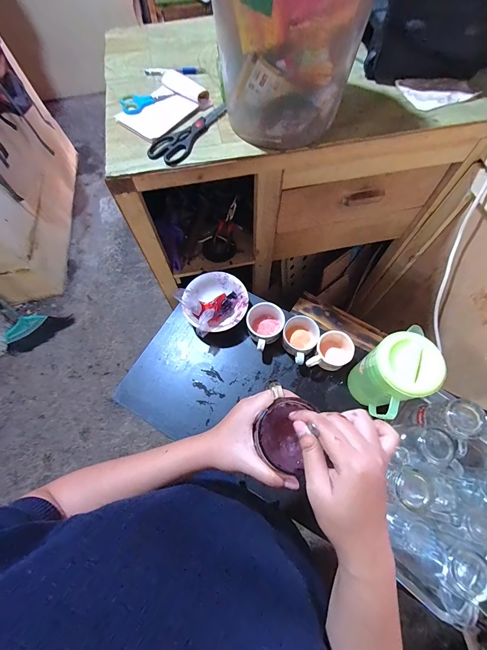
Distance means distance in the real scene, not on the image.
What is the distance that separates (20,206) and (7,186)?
8.7 cm

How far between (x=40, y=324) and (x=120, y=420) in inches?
23.89

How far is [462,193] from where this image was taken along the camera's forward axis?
68.7cm

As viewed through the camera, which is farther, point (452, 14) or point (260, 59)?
point (452, 14)

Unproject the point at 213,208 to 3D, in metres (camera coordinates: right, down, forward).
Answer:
(-0.082, -0.318, 0.796)

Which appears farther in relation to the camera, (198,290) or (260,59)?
(198,290)

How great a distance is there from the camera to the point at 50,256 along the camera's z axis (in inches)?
57.36

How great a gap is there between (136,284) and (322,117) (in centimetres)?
126.8

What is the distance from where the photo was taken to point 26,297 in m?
1.447

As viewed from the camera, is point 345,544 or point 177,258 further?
point 177,258

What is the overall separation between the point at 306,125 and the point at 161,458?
0.573 m

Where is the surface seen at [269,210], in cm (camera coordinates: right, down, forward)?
(6.0, -26.5, 67.7)

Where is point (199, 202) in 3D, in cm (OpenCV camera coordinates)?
(-11.4, -31.7, 75.3)

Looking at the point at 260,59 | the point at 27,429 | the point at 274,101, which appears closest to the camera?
the point at 260,59

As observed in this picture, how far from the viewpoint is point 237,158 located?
555 millimetres

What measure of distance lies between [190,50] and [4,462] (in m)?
1.623

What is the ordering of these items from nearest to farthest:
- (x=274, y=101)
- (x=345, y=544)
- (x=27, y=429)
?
(x=345, y=544) < (x=274, y=101) < (x=27, y=429)

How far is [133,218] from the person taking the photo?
616 millimetres

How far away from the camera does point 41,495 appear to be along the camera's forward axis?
0.339 metres

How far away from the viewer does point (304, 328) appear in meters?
0.692

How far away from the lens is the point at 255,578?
0.267 meters

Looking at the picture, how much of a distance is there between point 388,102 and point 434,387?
1.870 ft

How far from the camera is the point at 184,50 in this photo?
0.691 metres
